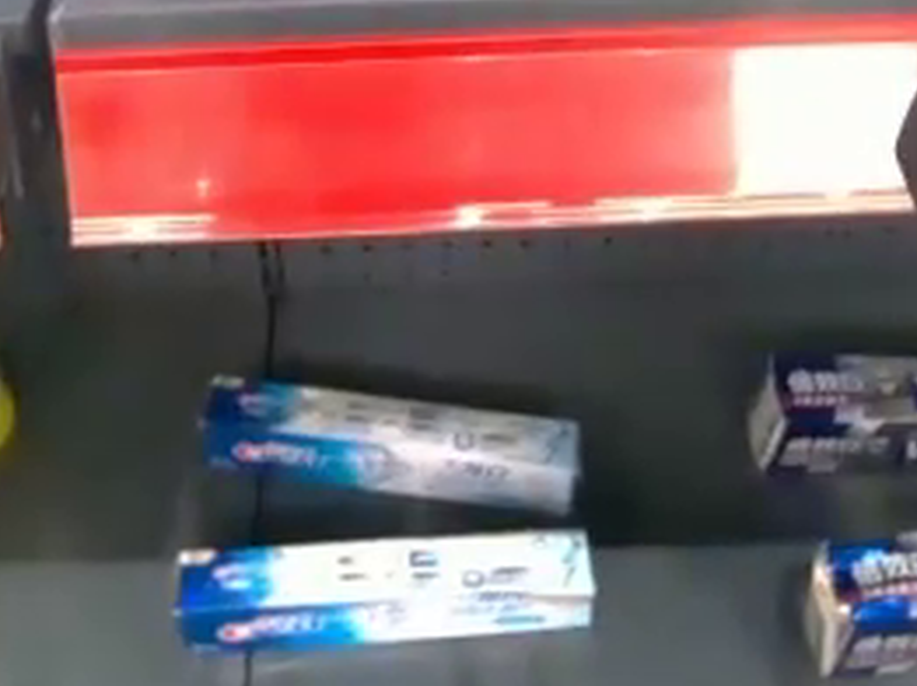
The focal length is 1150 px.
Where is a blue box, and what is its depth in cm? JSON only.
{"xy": [344, 593], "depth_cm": 55.2}
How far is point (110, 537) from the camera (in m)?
0.614
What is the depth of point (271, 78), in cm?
23.1
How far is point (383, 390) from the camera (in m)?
0.675
